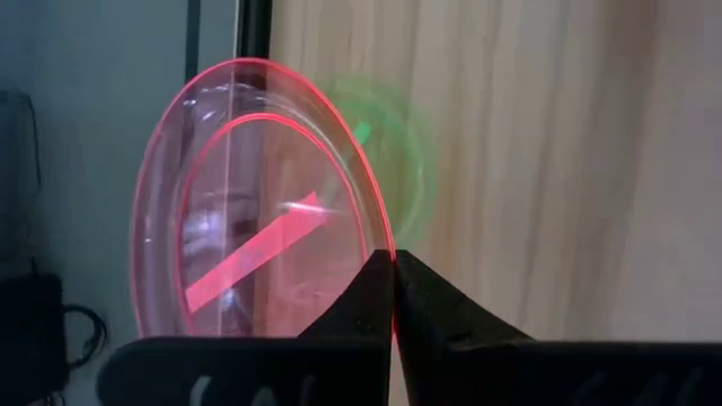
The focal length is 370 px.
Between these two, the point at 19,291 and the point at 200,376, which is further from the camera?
the point at 19,291

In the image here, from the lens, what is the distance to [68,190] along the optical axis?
1.812m

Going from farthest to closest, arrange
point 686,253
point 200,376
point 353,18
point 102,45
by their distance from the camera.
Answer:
point 102,45 → point 353,18 → point 686,253 → point 200,376

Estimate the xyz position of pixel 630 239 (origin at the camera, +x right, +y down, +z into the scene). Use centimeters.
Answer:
(15.8, 2.0, 21.4)

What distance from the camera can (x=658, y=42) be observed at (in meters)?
0.205

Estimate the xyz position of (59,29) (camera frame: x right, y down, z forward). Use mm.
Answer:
(-1497, -869, 1778)

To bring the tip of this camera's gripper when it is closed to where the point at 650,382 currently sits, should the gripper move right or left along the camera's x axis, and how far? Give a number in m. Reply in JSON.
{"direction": "right", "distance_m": 0.018}

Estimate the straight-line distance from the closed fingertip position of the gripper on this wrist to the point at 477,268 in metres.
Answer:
0.156

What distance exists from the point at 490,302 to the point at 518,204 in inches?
2.70

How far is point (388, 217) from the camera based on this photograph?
0.270m

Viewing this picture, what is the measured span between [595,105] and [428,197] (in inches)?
4.58

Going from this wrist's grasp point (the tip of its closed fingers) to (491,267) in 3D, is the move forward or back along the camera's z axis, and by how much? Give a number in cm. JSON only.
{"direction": "forward", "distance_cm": 13.5}

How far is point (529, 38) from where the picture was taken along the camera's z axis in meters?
0.230

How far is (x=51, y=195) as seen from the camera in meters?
1.864

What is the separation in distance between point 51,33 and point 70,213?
90.3cm

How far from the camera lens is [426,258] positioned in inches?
10.27

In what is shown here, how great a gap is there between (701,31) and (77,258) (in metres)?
2.317

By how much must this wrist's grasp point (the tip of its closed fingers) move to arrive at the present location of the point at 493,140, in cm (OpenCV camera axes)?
(7.6, -6.3, 13.1)

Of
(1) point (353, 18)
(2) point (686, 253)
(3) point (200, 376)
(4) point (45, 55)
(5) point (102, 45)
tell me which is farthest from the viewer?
(4) point (45, 55)

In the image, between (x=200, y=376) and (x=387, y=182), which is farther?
(x=387, y=182)

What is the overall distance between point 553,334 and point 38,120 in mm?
2492

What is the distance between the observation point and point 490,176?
243mm

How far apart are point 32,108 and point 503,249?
2512 millimetres

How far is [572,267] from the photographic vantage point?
226 mm

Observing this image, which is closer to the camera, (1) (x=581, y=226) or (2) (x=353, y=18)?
(1) (x=581, y=226)

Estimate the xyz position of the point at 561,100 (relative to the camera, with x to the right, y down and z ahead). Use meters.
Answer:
(0.122, -0.066, 0.225)

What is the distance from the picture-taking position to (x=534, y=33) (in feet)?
0.751
